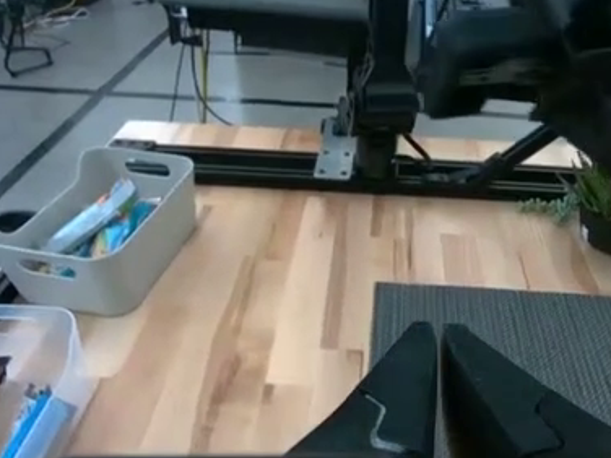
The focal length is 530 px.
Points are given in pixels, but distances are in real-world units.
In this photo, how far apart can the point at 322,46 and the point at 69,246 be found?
58.2 cm

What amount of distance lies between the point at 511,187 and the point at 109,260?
19.71 inches

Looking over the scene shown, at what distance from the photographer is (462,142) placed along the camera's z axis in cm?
81.7

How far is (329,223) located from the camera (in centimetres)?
67.2

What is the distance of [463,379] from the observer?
3.05 inches

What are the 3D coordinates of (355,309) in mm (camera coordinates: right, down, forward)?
(53, 84, 549)

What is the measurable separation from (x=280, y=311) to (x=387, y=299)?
0.113 metres

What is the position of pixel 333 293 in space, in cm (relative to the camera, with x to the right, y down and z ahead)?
(3.2, 7.0, 57.1)

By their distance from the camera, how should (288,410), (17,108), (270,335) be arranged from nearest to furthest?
(288,410) < (270,335) < (17,108)

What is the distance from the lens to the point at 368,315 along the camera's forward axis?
0.541 metres

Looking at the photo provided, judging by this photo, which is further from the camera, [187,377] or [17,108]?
[17,108]

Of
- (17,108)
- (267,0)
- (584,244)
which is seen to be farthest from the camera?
(17,108)

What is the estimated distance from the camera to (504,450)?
0.059 meters

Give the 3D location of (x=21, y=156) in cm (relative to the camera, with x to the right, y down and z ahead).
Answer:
(-123.9, -31.6, 256.7)

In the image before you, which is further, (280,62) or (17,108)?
(280,62)

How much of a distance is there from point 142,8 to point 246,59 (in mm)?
1233

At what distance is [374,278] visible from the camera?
0.585m

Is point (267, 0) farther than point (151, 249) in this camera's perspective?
Yes

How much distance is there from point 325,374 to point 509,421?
1.435ft

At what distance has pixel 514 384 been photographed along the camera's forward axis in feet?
0.235

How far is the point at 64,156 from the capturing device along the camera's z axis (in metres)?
2.558

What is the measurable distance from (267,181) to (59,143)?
2221 mm

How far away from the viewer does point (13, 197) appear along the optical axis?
7.569 ft
